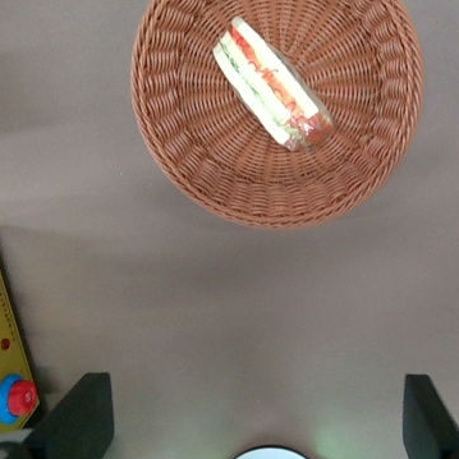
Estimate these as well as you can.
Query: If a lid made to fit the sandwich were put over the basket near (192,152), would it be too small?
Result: yes
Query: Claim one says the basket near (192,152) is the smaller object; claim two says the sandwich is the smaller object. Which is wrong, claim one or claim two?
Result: claim one
